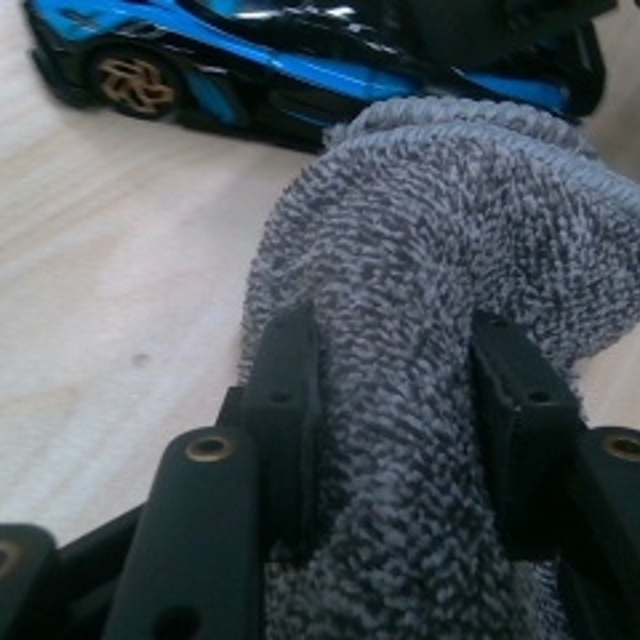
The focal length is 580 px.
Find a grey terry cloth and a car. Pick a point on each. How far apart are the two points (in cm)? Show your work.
Grey terry cloth: pixel (457, 212), depth: about 8.6 cm
Car: pixel (270, 68), depth: about 13.8 cm
Gap across the image: about 5.5 cm
Depth gap = 13.8 - 8.6 = 5.2 cm
Straight-line distance = sqrt(gap across the image^2 + depth gap^2) = sqrt(5.5^2 + 5.2^2) = 7.6 cm
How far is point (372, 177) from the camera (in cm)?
9.2
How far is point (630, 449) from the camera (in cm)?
6.5
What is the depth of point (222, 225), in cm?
14.4
